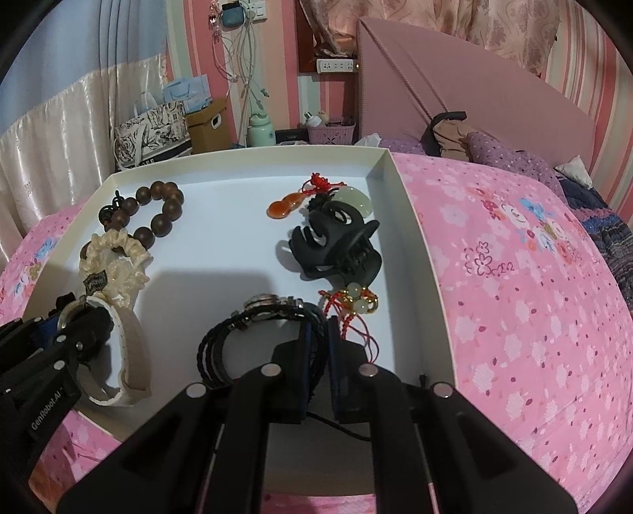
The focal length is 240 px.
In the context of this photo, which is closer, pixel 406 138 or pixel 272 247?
pixel 272 247

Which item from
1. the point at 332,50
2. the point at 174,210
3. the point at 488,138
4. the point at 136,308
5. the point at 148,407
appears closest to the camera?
the point at 148,407

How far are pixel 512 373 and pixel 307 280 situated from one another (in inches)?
5.79

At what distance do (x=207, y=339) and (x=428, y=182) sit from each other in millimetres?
226

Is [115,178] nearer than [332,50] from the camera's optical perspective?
Yes

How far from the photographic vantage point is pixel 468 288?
0.140 metres

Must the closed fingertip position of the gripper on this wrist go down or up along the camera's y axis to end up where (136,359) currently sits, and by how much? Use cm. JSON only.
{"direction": "down", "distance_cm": 1.9}

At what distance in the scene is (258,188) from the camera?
0.217 meters

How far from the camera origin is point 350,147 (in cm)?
20.4

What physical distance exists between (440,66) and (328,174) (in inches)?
37.34

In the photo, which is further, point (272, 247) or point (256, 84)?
point (256, 84)

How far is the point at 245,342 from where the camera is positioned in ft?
0.421

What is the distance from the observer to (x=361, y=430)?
97 millimetres

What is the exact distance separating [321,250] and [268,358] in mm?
66

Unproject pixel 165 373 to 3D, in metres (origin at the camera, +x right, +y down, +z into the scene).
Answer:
(-0.091, 0.068, 0.113)

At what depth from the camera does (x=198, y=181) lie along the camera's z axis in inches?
9.03

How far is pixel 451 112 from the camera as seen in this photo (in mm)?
770

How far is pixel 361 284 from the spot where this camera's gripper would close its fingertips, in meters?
0.033

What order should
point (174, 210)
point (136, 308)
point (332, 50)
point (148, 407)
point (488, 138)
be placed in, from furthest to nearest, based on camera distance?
point (332, 50) > point (488, 138) > point (174, 210) > point (136, 308) > point (148, 407)

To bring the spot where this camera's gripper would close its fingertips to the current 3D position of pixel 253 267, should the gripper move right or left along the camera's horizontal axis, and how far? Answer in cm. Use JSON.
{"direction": "left", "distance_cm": 4.4}

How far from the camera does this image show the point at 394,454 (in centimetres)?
4.0

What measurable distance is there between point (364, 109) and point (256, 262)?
87.2 centimetres

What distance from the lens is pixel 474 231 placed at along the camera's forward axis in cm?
16.9

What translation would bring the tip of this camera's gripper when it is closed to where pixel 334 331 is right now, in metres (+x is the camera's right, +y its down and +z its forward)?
(0.006, -0.006, -0.028)

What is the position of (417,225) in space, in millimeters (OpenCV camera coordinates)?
(60, -20, 137)

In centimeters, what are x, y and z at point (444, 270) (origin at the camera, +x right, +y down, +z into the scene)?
(8.6, 0.8, 14.9)

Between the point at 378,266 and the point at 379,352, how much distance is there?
5.1cm
